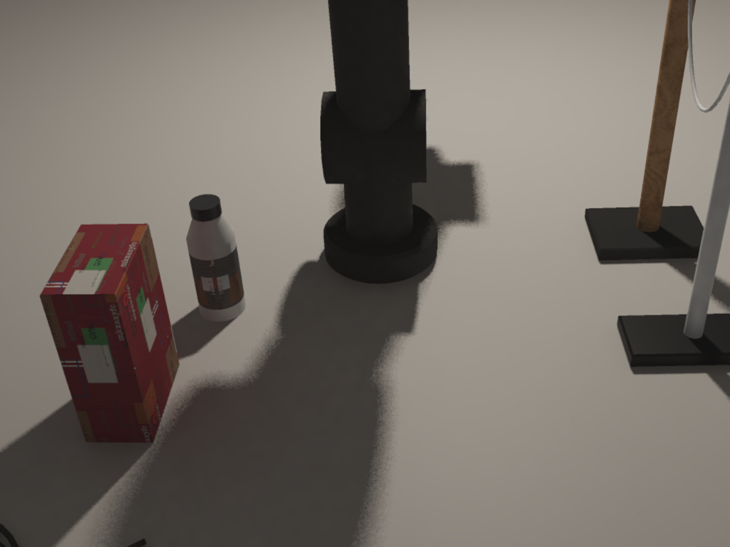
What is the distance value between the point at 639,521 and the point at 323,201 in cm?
56.5

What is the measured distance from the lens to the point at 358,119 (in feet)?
2.866

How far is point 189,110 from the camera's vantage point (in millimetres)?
1346

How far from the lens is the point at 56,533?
708 mm

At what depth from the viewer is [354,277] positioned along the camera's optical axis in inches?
37.77

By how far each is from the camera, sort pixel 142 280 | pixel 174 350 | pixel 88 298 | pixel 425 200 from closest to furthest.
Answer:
pixel 88 298 → pixel 142 280 → pixel 174 350 → pixel 425 200

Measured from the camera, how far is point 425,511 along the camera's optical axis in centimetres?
70.8

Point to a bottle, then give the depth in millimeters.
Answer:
(214,261), 878 millimeters

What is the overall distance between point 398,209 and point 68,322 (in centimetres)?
36.9

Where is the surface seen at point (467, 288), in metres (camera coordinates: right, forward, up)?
(0.107, 0.945, -0.016)

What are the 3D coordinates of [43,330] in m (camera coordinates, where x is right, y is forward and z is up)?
(-0.327, 0.923, -0.058)

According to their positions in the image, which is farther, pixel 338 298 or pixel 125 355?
pixel 338 298

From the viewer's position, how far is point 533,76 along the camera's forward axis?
1.385 metres

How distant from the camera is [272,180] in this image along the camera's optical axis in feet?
3.794

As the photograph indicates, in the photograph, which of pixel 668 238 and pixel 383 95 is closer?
pixel 383 95

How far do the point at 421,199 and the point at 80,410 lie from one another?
0.499 metres

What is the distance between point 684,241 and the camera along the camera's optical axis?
97.2cm

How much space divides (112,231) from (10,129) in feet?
2.151
